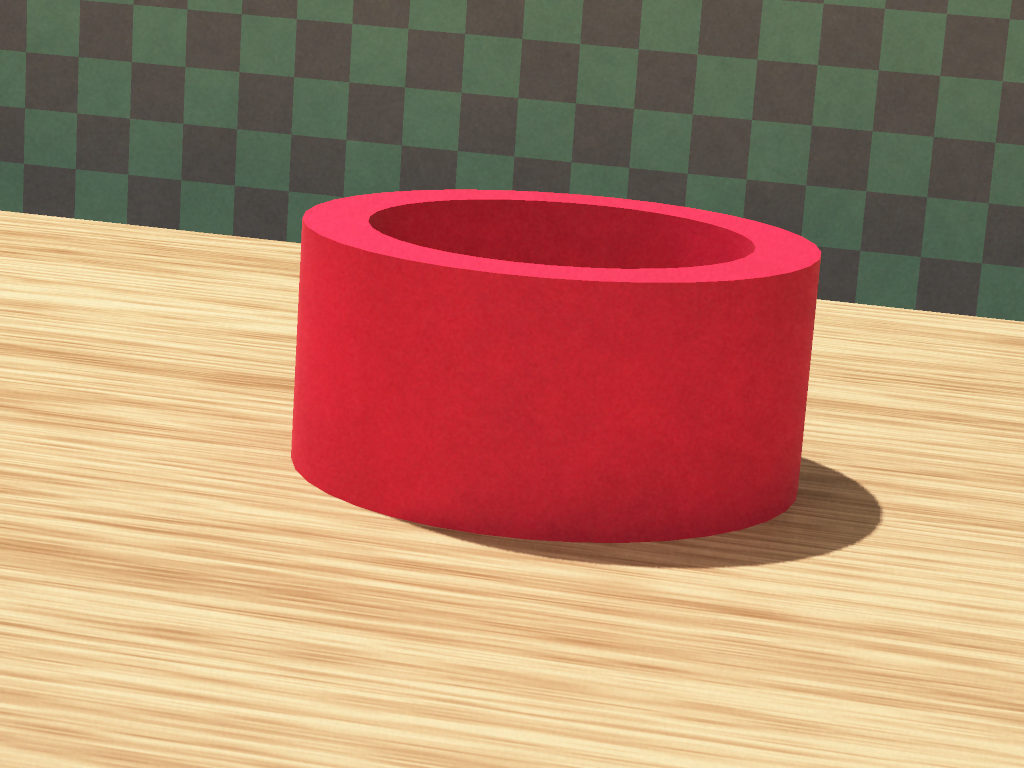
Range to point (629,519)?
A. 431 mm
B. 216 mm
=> A
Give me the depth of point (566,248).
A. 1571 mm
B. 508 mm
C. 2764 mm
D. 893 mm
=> B
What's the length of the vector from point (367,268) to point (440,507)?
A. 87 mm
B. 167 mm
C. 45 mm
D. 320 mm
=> C
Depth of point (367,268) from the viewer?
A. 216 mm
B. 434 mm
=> B
